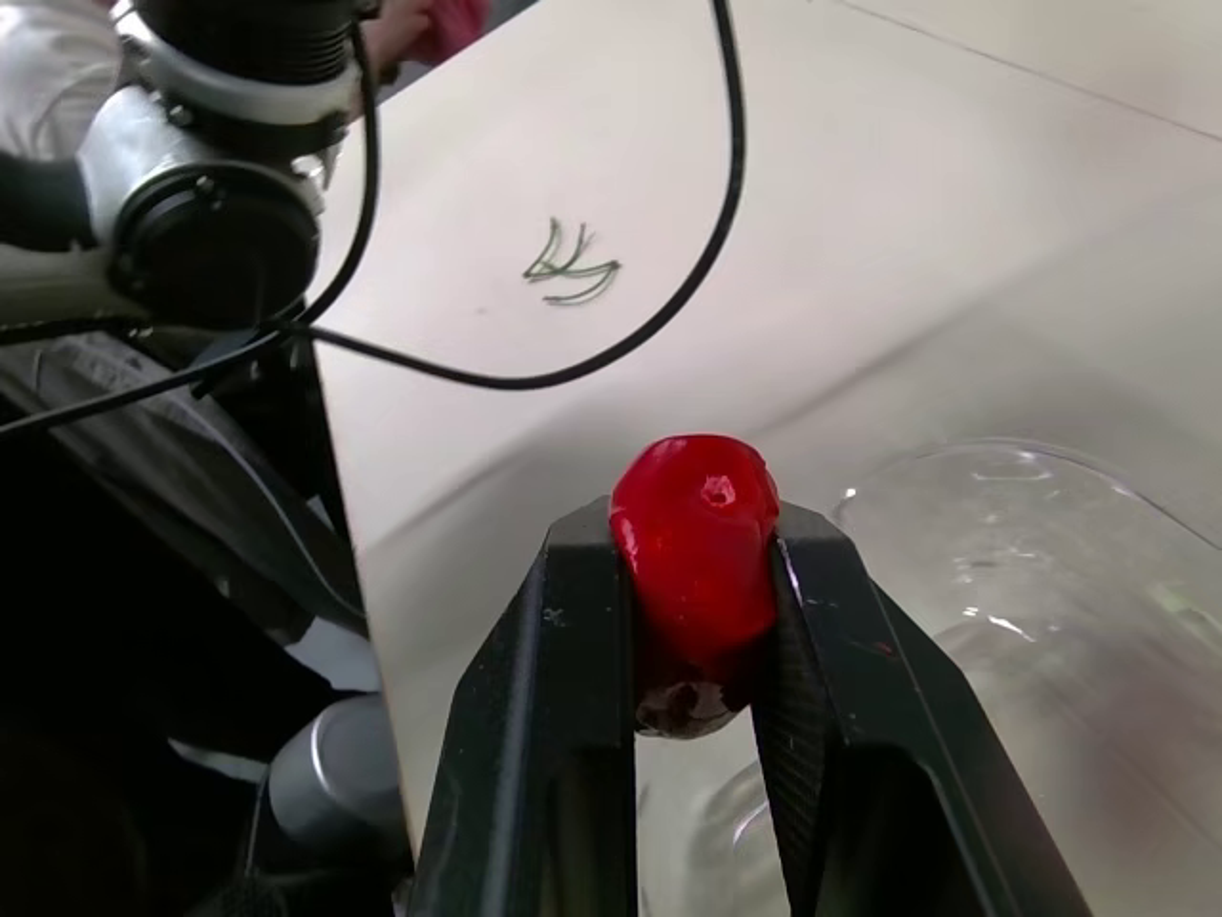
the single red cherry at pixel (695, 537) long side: 1.3 in
